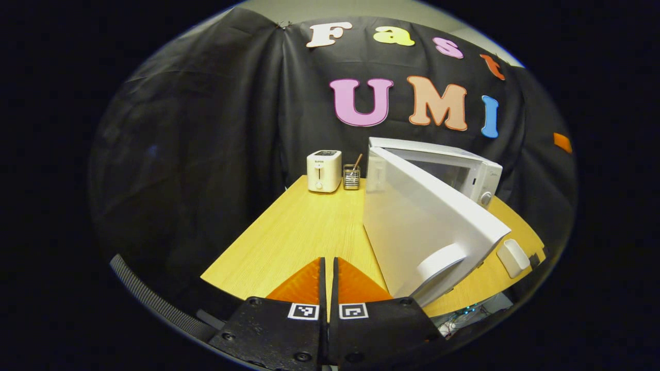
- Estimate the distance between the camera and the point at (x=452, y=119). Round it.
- 58cm.
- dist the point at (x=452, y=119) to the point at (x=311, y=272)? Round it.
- 91cm.
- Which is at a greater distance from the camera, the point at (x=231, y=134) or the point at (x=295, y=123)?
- The point at (x=295, y=123).
